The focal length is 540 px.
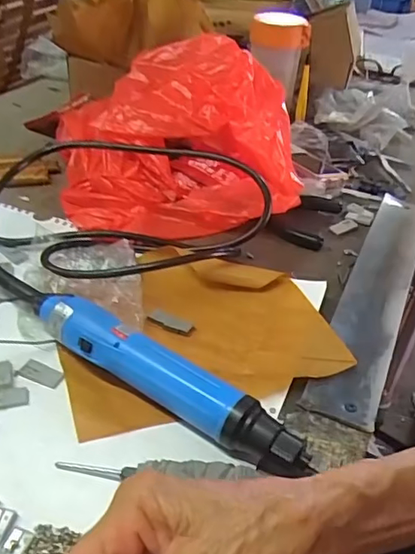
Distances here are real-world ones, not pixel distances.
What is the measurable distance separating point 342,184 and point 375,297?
20.1 centimetres

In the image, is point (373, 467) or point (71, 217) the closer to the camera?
point (373, 467)

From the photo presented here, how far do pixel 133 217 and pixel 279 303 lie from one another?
0.174 meters

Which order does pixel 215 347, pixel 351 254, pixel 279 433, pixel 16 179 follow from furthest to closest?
pixel 16 179
pixel 351 254
pixel 215 347
pixel 279 433

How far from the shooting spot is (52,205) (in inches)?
22.11

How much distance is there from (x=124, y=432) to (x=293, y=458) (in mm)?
106

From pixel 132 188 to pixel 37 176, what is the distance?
136 mm

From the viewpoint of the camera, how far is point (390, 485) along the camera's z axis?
0.227m

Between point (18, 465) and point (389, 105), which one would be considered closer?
point (18, 465)

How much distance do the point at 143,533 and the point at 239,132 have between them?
429 millimetres

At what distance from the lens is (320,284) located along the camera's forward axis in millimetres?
445

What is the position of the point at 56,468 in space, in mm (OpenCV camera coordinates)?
(-88, 111, 312)

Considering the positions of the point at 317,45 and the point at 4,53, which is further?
the point at 4,53

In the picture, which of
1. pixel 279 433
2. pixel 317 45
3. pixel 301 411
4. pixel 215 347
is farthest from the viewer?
pixel 317 45

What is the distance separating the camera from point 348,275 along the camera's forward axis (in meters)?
0.493

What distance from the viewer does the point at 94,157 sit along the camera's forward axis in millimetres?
603

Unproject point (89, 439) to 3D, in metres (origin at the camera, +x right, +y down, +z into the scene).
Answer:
(-0.072, 0.099, 0.328)

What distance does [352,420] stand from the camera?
34.9 cm

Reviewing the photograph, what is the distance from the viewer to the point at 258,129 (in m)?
0.552

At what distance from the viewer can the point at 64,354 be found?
38.4 cm

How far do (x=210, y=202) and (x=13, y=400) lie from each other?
0.914 ft

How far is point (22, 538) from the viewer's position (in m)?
0.277

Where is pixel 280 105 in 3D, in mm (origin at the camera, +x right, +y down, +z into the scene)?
(80, -188, 596)
